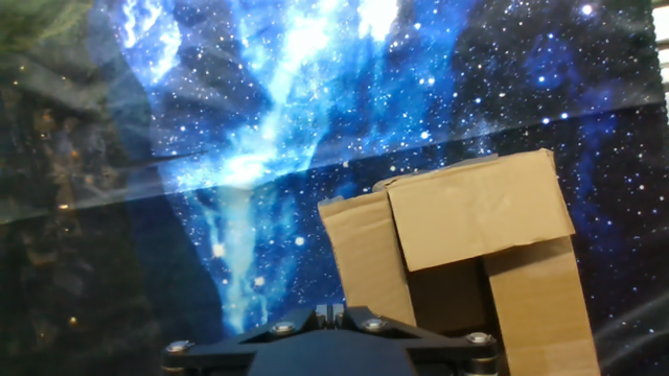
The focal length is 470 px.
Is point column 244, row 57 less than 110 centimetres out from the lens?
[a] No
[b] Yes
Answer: b
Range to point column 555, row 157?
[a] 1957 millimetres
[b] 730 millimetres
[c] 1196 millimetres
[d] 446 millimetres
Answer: d
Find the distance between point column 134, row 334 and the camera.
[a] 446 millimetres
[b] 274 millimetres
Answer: a
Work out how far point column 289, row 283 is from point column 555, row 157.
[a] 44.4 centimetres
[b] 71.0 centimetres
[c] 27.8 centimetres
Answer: c
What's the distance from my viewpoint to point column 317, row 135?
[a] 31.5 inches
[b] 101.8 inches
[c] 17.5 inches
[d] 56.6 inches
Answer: c
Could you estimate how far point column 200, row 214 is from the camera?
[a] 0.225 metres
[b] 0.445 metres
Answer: b
